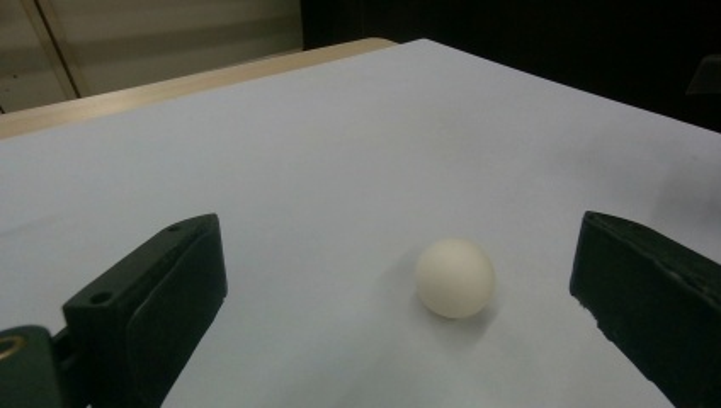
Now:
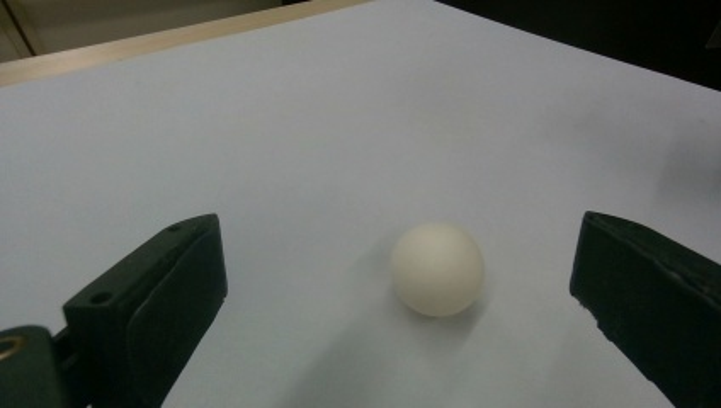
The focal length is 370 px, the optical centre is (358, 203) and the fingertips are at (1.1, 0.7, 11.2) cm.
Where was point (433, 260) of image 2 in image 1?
[449, 268]
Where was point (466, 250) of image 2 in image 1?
[479, 261]
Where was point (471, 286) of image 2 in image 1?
[485, 291]
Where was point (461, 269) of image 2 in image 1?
[475, 276]
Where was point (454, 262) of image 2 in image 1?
[469, 270]
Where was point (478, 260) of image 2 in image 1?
[490, 270]
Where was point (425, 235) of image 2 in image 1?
[442, 248]
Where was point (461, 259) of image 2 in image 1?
[475, 267]
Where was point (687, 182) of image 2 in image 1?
[682, 209]
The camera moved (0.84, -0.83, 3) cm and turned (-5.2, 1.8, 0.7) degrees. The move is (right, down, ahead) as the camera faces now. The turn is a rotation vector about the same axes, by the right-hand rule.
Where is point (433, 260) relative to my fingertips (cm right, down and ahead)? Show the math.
In image 1: (449, 268)
Lens distortion: small
Corrected for the turn = (449, 268) rotated by (5.2, -1.8, -0.7) degrees = (436, 232)
Parallax in y = 232 - 260 = -28 px
Pixels from centre = 232 - 203 = 29 px
Depth = (focal length * move down - pixels from centre * move ahead) / parallax = (370 * (-0.83) - 29 * 3) / (-28) = (-307.1 - 87) / (-28) = -394.1 / (-28) = 14.1 cm
Right of the camera = (x - centre x) * depth / focal length = (433 - 358) * 14.1 / 370 = 2.9 cm
Down from the camera = (y - centre y) * depth / focal length = (260 - 203) * 14.1 / 370 = 2.2 cm
Offset = (right, down, depth) - fingertips = (2.9, 2.2, 14.1) - (1.1, 0.7, 11.2) = (1.8, 1.5, 2.9) cm
Between the fingers? no
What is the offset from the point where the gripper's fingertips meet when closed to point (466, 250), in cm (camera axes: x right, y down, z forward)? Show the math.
In image 1: (479, 261)
Lens distortion: small
Corrected for the turn = (479, 261) rotated by (5.2, -1.8, -0.7) degrees = (466, 225)
Parallax in y = 225 - 250 = -25 px
Pixels from centre = 225 - 203 = 22 px
Depth = (focal length * move down - pixels from centre * move ahead) / parallax = (370 * (-0.83) - 22 * 3) / (-25) = (-307.1 - 66) / (-25) = -373.1 / (-25) = 14.9 cm
Right of the camera = (x - centre x) * depth / focal length = (466 - 358) * 14.9 / 370 = 4.3 cm
Down from the camera = (y - centre y) * depth / focal length = (250 - 203) * 14.9 / 370 = 1.9 cm
Offset = (right, down, depth) - fingertips = (4.3, 1.9, 14.9) - (1.1, 0.7, 11.2) = (3.2, 1.2, 3.7) cm
Between the fingers? no
